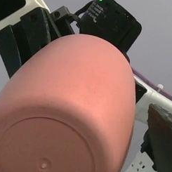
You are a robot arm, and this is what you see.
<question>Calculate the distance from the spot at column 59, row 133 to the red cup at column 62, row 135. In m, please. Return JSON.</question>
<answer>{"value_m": 0.001}</answer>
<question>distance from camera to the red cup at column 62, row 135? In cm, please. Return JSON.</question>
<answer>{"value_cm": 9.7}</answer>
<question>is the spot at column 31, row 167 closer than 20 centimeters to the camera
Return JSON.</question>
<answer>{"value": true}</answer>
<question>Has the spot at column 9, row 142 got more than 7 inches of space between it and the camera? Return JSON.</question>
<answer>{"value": false}</answer>
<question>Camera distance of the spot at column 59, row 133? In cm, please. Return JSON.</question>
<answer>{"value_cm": 9.7}</answer>
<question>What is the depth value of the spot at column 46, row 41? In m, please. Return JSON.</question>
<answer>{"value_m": 0.231}</answer>
